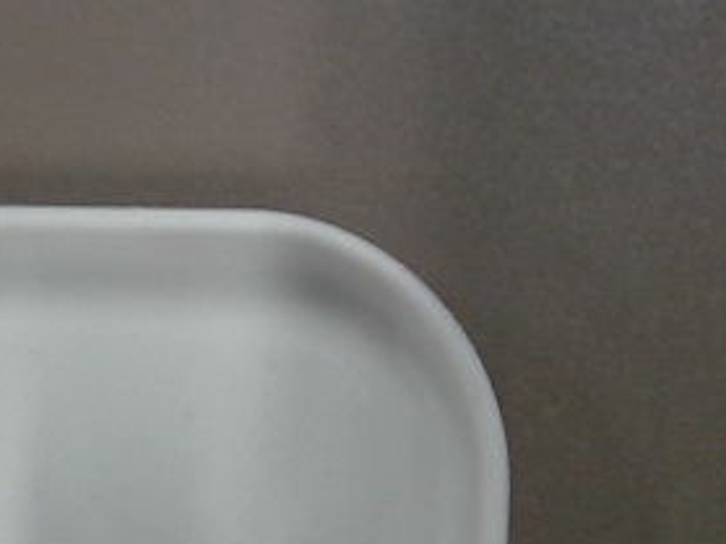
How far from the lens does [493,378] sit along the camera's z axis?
16.6 cm

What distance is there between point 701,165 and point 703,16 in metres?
0.020

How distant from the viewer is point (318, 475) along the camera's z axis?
16.4 cm

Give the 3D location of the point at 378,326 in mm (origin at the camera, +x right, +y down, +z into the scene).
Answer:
(2, 8, 164)

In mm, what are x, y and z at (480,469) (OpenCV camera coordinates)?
(16, 26, 158)

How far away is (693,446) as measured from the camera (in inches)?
6.32

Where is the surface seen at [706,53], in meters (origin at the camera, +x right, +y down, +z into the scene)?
(0.047, -0.030, 0.167)

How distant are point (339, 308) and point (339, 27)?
0.042 meters

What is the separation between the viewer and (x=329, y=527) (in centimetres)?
16.3

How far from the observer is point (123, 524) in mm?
167

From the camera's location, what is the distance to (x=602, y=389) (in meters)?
0.163

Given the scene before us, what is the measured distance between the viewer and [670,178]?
0.166 m

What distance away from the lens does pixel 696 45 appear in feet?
0.548

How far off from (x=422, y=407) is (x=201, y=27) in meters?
0.065

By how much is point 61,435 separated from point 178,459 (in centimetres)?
1.7

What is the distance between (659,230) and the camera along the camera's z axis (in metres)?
0.165

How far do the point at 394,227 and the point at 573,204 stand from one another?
0.083 feet

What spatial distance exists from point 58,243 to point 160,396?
1.00 inches
